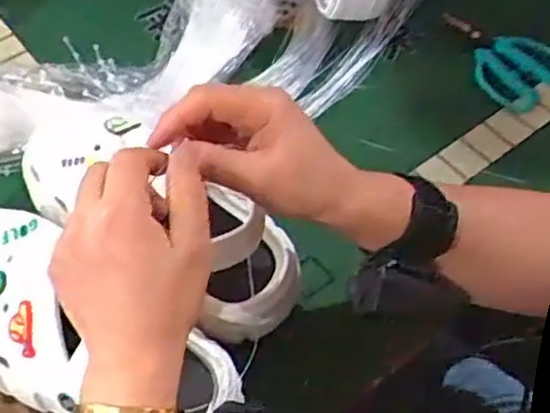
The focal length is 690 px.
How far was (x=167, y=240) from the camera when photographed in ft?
1.16

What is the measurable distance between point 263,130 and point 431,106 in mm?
324

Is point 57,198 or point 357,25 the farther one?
point 357,25

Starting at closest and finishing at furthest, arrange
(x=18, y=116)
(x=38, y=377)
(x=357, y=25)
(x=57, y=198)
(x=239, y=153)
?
1. (x=239, y=153)
2. (x=38, y=377)
3. (x=57, y=198)
4. (x=18, y=116)
5. (x=357, y=25)

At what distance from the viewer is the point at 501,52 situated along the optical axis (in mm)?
692

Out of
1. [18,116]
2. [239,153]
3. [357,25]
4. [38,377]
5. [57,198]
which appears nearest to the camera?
[239,153]

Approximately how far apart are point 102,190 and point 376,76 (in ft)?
1.32

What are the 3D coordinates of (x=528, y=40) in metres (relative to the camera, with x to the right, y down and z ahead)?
(0.257, -0.168, 0.689)

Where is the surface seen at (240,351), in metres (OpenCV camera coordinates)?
(-0.026, 0.110, 0.523)

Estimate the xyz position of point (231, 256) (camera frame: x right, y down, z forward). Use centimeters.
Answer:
(-2.9, 3.3, 45.6)

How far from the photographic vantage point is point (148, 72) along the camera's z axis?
2.226ft

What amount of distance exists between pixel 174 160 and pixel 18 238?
0.577 ft

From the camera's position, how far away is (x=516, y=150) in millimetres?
635

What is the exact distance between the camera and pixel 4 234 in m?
0.50

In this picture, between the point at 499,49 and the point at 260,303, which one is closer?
the point at 260,303

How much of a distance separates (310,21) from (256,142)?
361mm

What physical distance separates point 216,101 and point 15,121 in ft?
1.06

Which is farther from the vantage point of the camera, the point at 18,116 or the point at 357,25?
the point at 357,25

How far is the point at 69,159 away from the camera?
0.54m

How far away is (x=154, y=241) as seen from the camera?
0.35m

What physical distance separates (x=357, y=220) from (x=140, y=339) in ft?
0.51

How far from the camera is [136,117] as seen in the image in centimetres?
62.4

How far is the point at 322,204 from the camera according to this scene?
1.368 feet
